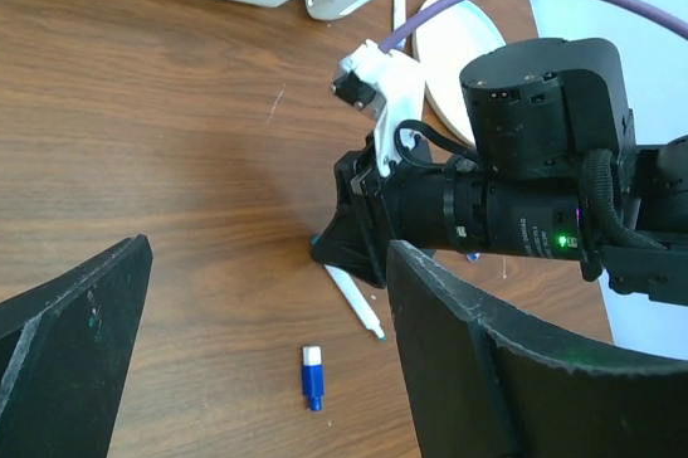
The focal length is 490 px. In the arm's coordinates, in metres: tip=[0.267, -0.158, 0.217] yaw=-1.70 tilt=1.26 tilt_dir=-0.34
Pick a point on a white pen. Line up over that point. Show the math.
White pen: pixel (340, 276)
Spot straight below the gripper: (99, 305)
Offset right in the image ≈ 0.192 m
Offset up in the image ≈ 0.035 m
Image right, in the arm's axes = (cos(yaw), sin(yaw)) = (cos(-1.70), sin(-1.70)) = (-0.129, -0.992)
Image up, in the arm's axes = (-sin(yaw), cos(yaw)) = (0.992, -0.129)
Move = offset right * image right + offset up * image up = 0.192 * (-0.129, -0.992) + 0.035 * (0.992, -0.129) = (0.010, -0.195) m
Target = tip + move = (0.267, -0.158) + (0.010, -0.195) = (0.277, -0.353) m
Length of the move = sqrt(0.010^2 + (-0.195)^2) = 0.195 m
Lined up to begin with (within 0.02 m)? 0.195 >= 0.02, so no
